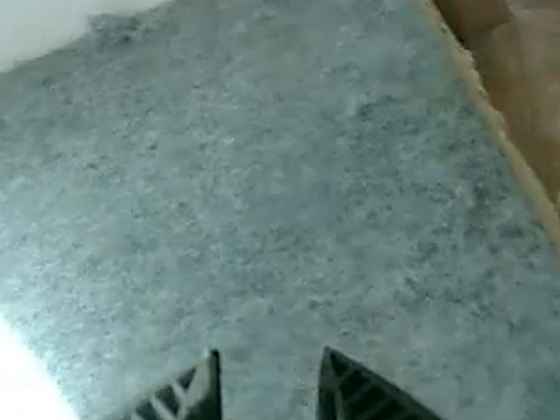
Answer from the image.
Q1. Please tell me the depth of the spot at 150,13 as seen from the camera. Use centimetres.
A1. Looks like 53.5 centimetres.

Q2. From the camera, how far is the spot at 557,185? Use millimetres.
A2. 308 millimetres from the camera.

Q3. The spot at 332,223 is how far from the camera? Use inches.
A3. 13.7 inches or so.

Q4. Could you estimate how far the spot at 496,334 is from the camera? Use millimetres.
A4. Approximately 282 millimetres.

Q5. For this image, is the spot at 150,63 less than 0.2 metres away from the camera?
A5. no

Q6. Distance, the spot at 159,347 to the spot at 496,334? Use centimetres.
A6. Roughly 14.3 centimetres in a straight line.

